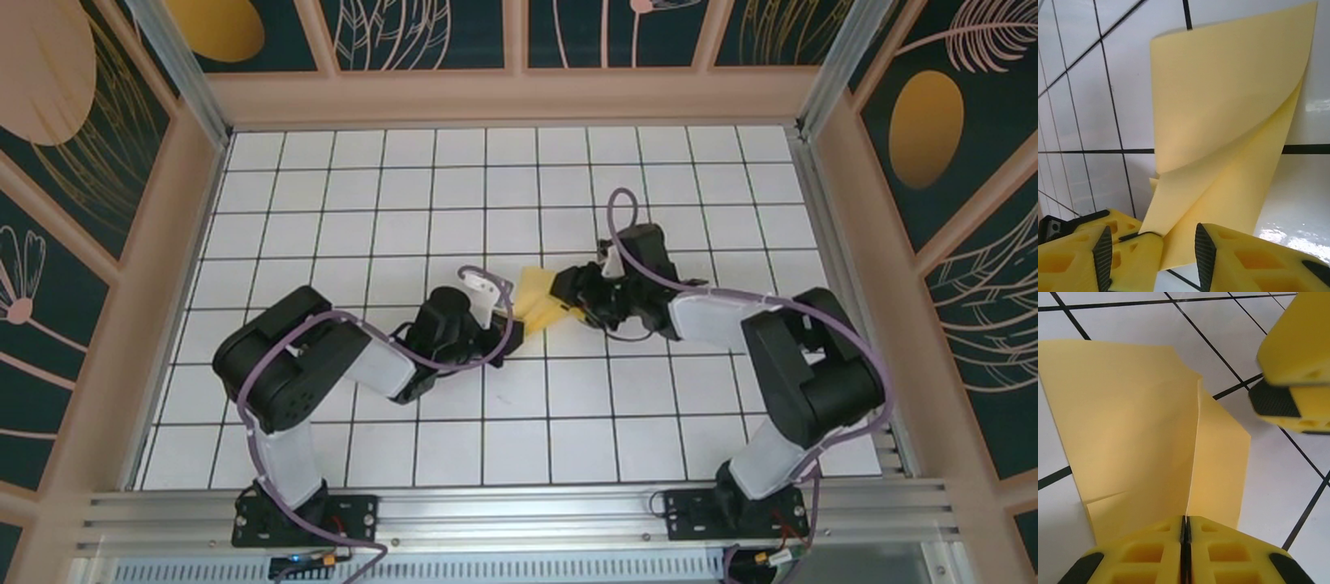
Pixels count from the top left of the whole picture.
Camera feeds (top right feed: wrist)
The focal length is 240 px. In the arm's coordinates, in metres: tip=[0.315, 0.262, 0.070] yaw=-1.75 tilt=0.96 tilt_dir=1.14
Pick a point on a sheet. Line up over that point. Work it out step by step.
Sheet: at (1221, 121)
Where the gripper would land: (1241, 196)
Gap right in the image ~ -0.015 m
Gap up in the image ~ 0.038 m
Image right, in the arm's axes = (cos(yaw), sin(yaw)) = (cos(-1.75), sin(-1.75)) = (-0.178, -0.984)
Image up, in the arm's axes = (-sin(yaw), cos(yaw)) = (0.984, -0.178)
Move = gap right * image right + gap up * image up = -0.015 * (-0.178, -0.984) + 0.038 * (0.984, -0.178) = (0.040, 0.008) m
Target = tip + move = (0.315, 0.262) + (0.040, 0.008) = (0.355, 0.270) m
Distance to move = sqrt(0.040**2 + 0.008**2) = 0.041 m
Lined up before the move (within 0.02 m)? 0.041 >= 0.02, so no
